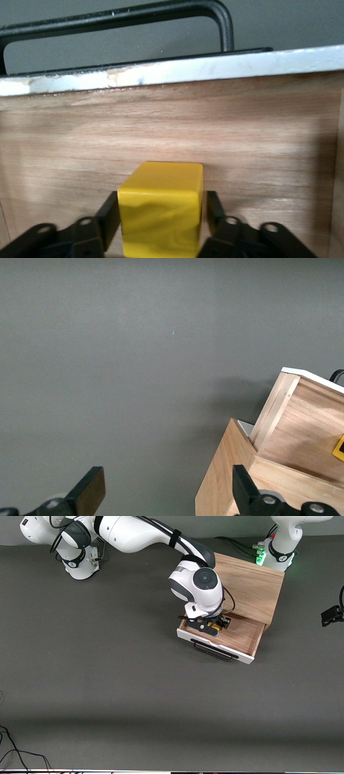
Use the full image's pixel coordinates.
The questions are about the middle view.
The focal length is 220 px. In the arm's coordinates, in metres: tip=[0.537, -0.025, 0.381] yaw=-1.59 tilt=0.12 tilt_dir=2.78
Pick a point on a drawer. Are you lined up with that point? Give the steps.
Drawer: pixel (309, 429)
Spot straight below the gripper: (185, 390)
Gap right in the image ≈ 0.236 m
Gap up in the image ≈ -0.052 m
Image right, in the arm's axes = (cos(yaw), sin(yaw)) = (cos(-1.59), sin(-1.59)) = (-0.019, -1.000)
Image up, in the arm's axes = (-sin(yaw), cos(yaw)) = (1.000, -0.019)
Move = gap right × image right + gap up × image up = 0.236 × (-0.019, -1.000) + (-0.052) × (1.000, -0.019) = (-0.056, -0.235) m
Target = tip + move = (0.537, -0.025) + (-0.056, -0.235) = (0.481, -0.260) m
Length of the move = √((-0.056)² + (-0.235)²) = 0.242 m
Lined up (within 0.02 m)? 0.242 ≥ 0.02, so no
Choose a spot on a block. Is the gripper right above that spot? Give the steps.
Block: pixel (343, 450)
Spot straight below the gripper: (185, 390)
Gap right in the image ≈ 0.294 m
Gap up in the image ≈ -0.089 m
Image right, in the arm's axes = (cos(yaw), sin(yaw)) = (cos(-1.59), sin(-1.59)) = (-0.019, -1.000)
Image up, in the arm's axes = (-sin(yaw), cos(yaw)) = (1.000, -0.019)
Move = gap right × image right + gap up × image up = 0.294 × (-0.019, -1.000) + (-0.089) × (1.000, -0.019) = (-0.095, -0.292) m
Target = tip + move = (0.537, -0.025) + (-0.095, -0.292) = (0.442, -0.317) m
Length of the move = √((-0.095)² + (-0.292)²) = 0.307 m
Lined up (within 0.02 m)? 0.307 ≥ 0.02, so no
